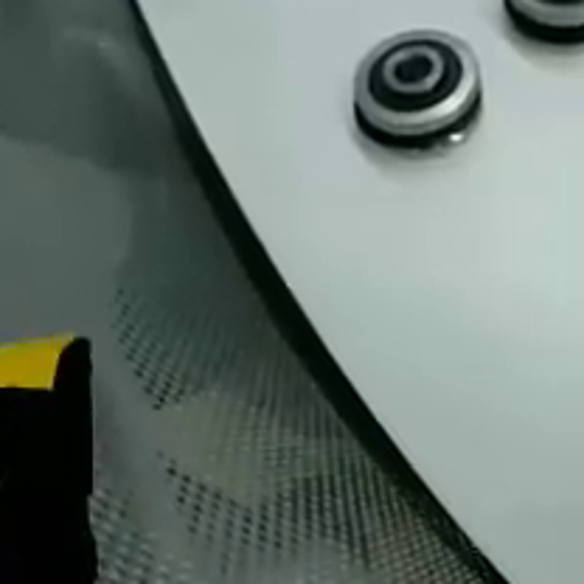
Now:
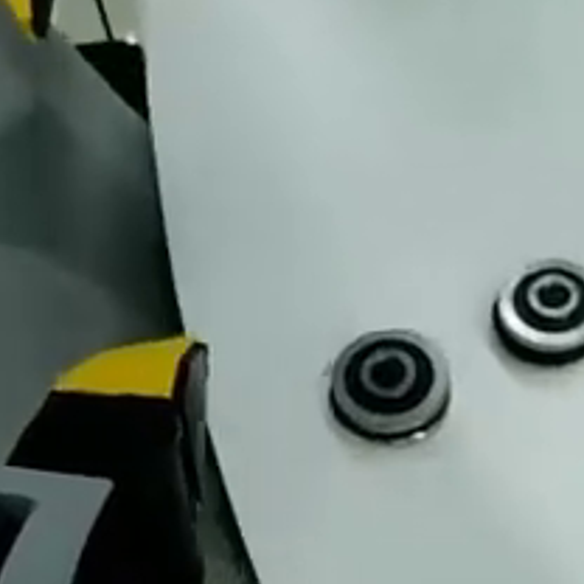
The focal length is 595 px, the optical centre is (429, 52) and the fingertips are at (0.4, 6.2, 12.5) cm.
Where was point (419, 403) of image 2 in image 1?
[451, 95]
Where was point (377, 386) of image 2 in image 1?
[404, 83]
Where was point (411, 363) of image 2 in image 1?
[437, 57]
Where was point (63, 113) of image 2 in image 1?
out of view
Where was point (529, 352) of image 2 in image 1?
[546, 30]
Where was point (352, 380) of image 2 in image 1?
[377, 86]
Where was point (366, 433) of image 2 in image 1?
[398, 140]
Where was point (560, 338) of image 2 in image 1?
[575, 11]
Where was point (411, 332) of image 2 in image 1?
[431, 31]
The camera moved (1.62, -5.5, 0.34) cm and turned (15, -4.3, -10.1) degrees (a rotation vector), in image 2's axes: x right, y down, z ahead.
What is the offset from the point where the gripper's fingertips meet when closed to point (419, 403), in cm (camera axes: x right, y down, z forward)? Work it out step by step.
In image 1: (451, 95)
Lens distortion: too large to triangulate
Depth ≈ 17.5 cm
Right of the camera ≈ -0.3 cm
Down from the camera ≈ 11.8 cm
Offset = (right, down, depth) - fingertips = (-0.3, 11.8, 17.5) - (0.4, 6.2, 12.5) = (-0.7, 5.6, 5.0) cm
If I closed now, would that point be between the fingertips? no
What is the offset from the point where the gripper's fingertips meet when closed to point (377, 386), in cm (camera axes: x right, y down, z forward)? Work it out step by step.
In image 1: (404, 83)
Lens distortion: too large to triangulate
Depth ≈ 18.1 cm
Right of the camera ≈ -1.8 cm
Down from the camera ≈ 11.4 cm
Offset = (right, down, depth) - fingertips = (-1.8, 11.4, 18.1) - (0.4, 6.2, 12.5) = (-2.2, 5.2, 5.6) cm
If I closed now, would that point be between the fingertips? no
